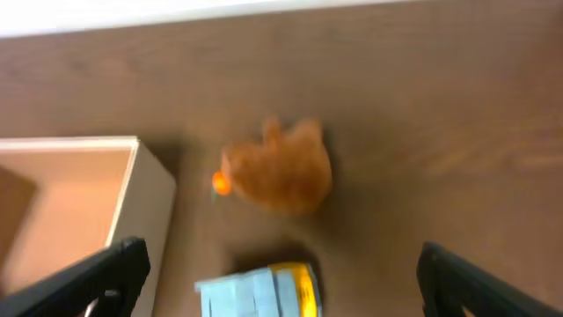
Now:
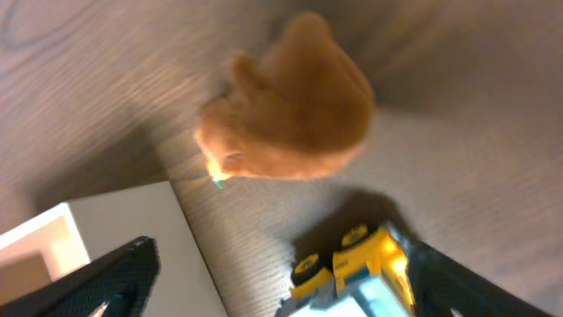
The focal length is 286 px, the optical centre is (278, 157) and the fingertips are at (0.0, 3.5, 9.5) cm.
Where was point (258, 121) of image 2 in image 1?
[266, 158]
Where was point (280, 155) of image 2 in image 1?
[267, 182]
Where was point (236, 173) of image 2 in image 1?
[236, 182]
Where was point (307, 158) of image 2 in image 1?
[281, 190]
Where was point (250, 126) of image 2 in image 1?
[260, 159]
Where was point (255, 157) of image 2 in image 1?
[253, 177]
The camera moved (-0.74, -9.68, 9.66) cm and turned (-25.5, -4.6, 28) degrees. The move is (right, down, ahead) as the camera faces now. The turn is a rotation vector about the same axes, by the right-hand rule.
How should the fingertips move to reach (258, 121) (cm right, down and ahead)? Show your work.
Same point in image 1: (266, 158)
Lens distortion: small
With the camera's turn undone = (266, 158) rotated by (25.5, 4.6, -28) degrees = (257, 28)
Parallax in y = 28 - 121 = -93 px
Pixels from centre = 28 - 157 = -129 px
Depth = (focal length * move down - pixels from centre * move ahead) / parallax = (286 * (-9.68) - (-129) * 9.66) / (-93) = (-2768.48 - (-1246.14)) / (-93) = -1522.34 / (-93) = 16.4 cm
Right of the camera = (x - centre x) * depth / focal length = (258 - 278) * 16.4 / 286 = -1.1 cm
Down from the camera = (y - centre y) * depth / focal length = (121 - 157) * 16.4 / 286 = -2.1 cm
Offset = (right, down, depth) - fingertips = (-1.1, -2.1, 16.4) - (0.0, 3.5, 9.5) = (-1.1, -5.6, 6.9) cm
Between the fingers? no
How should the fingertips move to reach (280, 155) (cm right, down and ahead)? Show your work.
Same point in image 1: (267, 182)
Lens distortion: small
With the camera's turn undone = (267, 182) rotated by (25.5, 4.6, -28) degrees = (271, 52)
Parallax in y = 52 - 155 = -103 px
Pixels from centre = 52 - 157 = -105 px
Depth = (focal length * move down - pixels from centre * move ahead) / parallax = (286 * (-9.68) - (-105) * 9.66) / (-103) = (-2768.48 - (-1014.3)) / (-103) = -1754.18 / (-103) = 17.0 cm
Right of the camera = (x - centre x) * depth / focal length = (280 - 278) * 17.0 / 286 = 0.1 cm
Down from the camera = (y - centre y) * depth / focal length = (155 - 157) * 17.0 / 286 = -0.1 cm
Offset = (right, down, depth) - fingertips = (0.1, -0.1, 17.0) - (0.0, 3.5, 9.5) = (0.1, -3.6, 7.5) cm
Between the fingers? no
